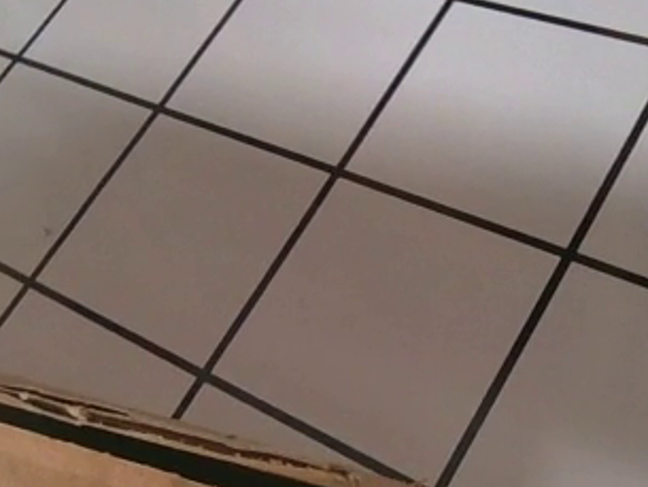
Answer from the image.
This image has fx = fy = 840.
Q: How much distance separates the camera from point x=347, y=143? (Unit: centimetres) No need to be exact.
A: 36
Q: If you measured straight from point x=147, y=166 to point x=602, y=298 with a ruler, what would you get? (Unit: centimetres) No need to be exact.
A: 20
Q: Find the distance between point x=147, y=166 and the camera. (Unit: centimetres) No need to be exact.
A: 38
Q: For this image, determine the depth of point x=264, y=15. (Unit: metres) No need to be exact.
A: 0.41
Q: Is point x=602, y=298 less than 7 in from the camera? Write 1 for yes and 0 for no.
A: 0
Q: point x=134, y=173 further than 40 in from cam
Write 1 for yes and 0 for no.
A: 0
